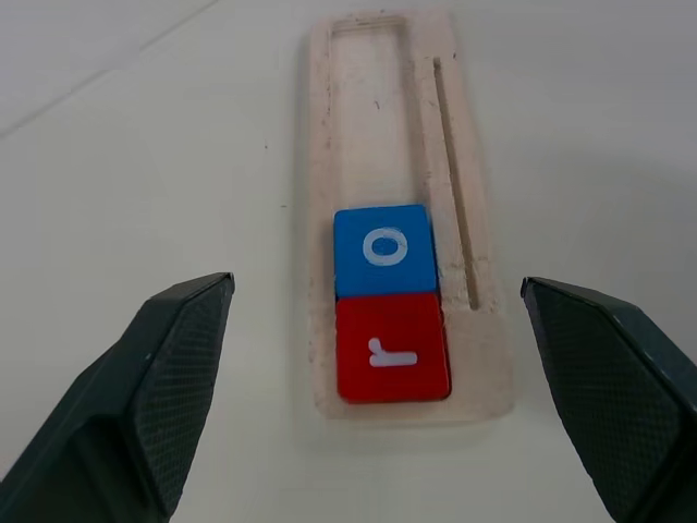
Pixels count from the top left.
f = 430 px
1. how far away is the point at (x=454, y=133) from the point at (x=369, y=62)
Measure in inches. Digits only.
2.3
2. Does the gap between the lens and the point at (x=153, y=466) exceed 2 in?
Yes
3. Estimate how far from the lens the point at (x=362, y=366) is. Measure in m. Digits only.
0.132
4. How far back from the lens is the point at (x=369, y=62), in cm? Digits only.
20.3
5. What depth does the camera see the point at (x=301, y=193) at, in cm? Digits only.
18.1
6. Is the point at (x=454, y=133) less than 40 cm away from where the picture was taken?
Yes
